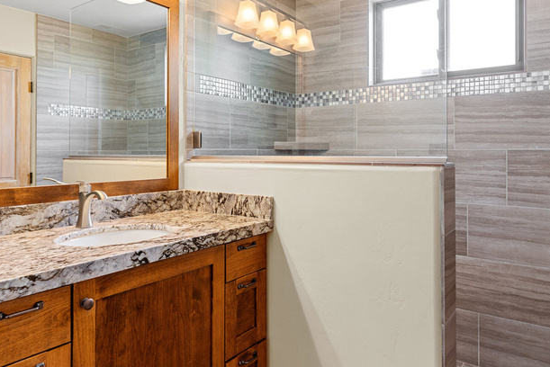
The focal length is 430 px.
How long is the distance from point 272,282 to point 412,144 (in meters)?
0.84

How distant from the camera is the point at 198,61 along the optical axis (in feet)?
7.38

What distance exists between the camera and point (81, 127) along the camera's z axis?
185 cm

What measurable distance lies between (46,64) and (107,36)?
1.12 feet

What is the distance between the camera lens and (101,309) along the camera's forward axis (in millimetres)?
1292

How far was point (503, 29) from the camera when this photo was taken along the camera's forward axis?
2440mm

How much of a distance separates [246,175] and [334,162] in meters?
0.44

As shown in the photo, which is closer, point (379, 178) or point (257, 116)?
point (379, 178)

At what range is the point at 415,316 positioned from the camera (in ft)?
5.10

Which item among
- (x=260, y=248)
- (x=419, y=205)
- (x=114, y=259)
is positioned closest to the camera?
(x=114, y=259)

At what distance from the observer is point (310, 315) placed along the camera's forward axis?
5.92 feet

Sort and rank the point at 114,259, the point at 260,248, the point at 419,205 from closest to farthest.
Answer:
1. the point at 114,259
2. the point at 419,205
3. the point at 260,248

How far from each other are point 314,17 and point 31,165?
54.8 inches

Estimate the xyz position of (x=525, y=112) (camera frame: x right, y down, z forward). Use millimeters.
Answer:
(1387, -397, 2362)

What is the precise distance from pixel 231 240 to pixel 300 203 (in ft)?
1.07

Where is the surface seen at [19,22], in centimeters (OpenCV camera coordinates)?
(-99, -62, 158)

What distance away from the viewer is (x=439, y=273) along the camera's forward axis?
1496 mm

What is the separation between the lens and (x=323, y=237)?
68.8 inches

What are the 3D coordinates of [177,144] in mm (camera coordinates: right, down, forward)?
(-518, -212, 2244)

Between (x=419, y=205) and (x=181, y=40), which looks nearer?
(x=419, y=205)

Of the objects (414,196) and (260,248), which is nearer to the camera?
(414,196)

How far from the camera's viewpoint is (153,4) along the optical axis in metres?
2.07

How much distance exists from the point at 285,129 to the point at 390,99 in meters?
0.51
